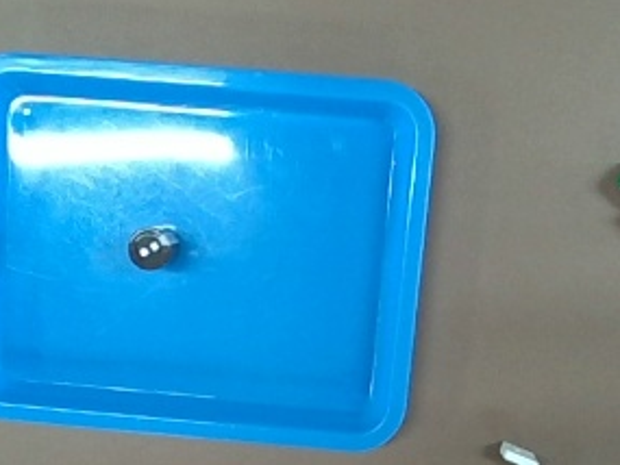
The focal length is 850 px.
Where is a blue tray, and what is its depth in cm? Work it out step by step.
Location: (192, 246)
Edges: (173, 434), (203, 68)
Apparent size = sqrt((203 - 173)^2 + (434 - 68)^2) = 367 px
Physical size: about 26.3 cm
Distance from the camera = focal length * physical size / apparent size = 850 * 26.3 / 367 = 60.9 cm
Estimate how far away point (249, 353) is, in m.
0.640
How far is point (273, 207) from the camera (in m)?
0.622
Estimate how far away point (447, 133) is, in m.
0.609
